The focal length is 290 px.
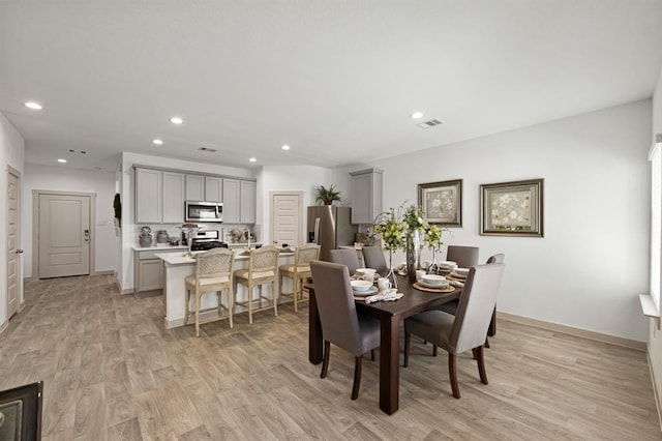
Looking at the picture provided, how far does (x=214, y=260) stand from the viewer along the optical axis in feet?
11.3

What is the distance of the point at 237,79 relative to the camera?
2557 millimetres

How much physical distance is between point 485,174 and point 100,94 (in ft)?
15.5

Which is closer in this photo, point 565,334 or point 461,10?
point 461,10

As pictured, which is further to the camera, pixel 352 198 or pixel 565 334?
pixel 352 198

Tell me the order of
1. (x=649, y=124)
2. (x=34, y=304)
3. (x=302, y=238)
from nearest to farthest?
(x=649, y=124)
(x=34, y=304)
(x=302, y=238)

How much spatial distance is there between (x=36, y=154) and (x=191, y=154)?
9.85 feet

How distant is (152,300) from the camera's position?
4828 mm

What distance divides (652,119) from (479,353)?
297 cm

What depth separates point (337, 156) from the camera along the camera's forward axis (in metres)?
5.57

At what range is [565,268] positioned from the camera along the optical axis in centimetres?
349

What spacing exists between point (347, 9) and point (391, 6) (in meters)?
0.26

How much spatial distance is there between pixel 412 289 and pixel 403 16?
2.05 meters

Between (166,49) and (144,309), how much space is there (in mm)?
3779

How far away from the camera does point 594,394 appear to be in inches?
87.4

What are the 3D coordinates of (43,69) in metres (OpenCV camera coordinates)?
(-2.38, -1.25, 2.40)

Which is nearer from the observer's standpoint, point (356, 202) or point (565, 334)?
point (565, 334)

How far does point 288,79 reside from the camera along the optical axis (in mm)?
2545

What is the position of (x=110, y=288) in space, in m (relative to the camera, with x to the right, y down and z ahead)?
(-4.37, 1.34, 5.71)

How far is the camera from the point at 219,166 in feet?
21.1

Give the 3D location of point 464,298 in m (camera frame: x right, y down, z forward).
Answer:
(0.96, 0.56, 2.08)

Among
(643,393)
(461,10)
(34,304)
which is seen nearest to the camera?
(461,10)

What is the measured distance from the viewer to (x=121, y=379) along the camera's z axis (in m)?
2.41
